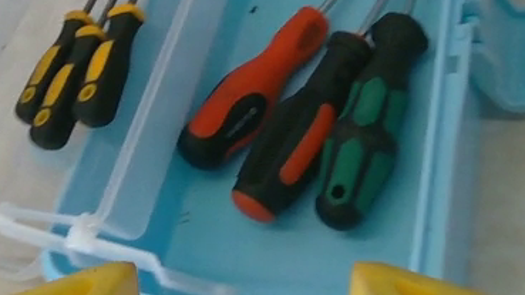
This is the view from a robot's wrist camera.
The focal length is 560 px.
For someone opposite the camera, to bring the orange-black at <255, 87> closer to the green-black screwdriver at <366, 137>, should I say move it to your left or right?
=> left
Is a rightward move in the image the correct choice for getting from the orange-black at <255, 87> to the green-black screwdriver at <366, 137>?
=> yes
